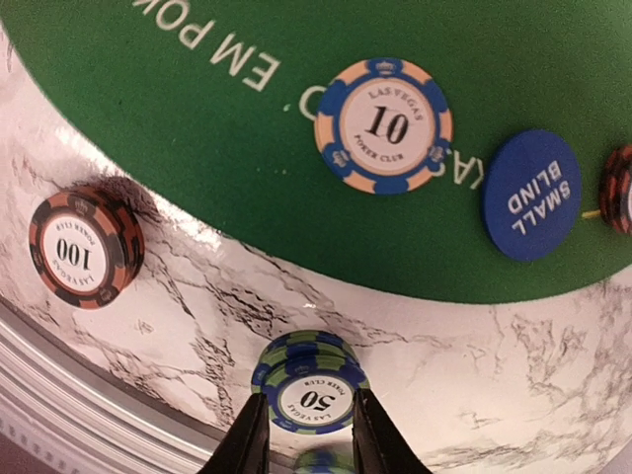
The distance from the camera to pixel (582,294) minus the distance to the green mat at (248,159) comes out to 2.9 cm.
Pixel (365,404) appears at a camera distance of 8.3 cm.
In the real scene, the green mat at (248,159) and pixel (582,294) are separated by 16.2 cm, point to point.
The real-world distance between pixel (285,49) and pixel (219,24) is approximately 2.2 cm.
Seen from the camera, pixel (219,24) lies at a depth of 8.5 cm.
A string stretched from pixel (316,372) to pixel (487,355) would measure 8.3 cm.
